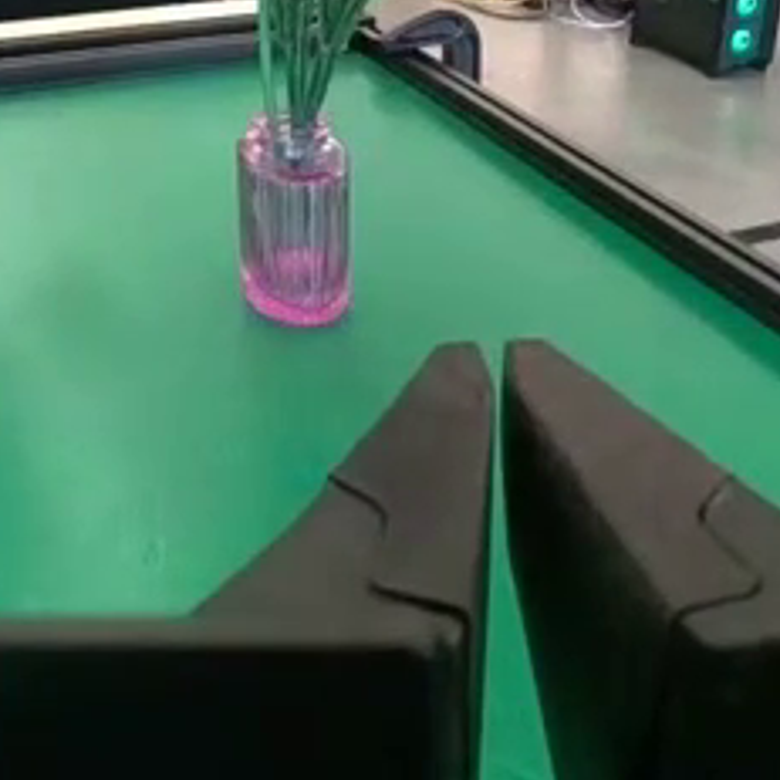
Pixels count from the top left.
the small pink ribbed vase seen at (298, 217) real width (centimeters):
4.4
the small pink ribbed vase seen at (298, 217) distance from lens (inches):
17.1
